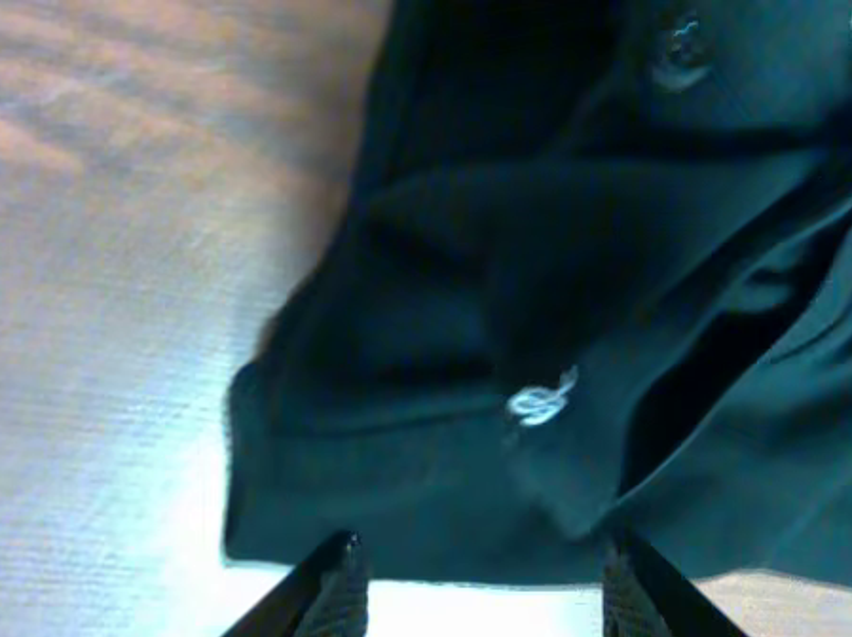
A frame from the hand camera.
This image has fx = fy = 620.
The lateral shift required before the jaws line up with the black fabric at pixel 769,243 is 7.0cm to the right.
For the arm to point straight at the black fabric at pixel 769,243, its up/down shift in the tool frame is 3.0cm up.
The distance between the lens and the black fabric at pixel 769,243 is 14.3cm.
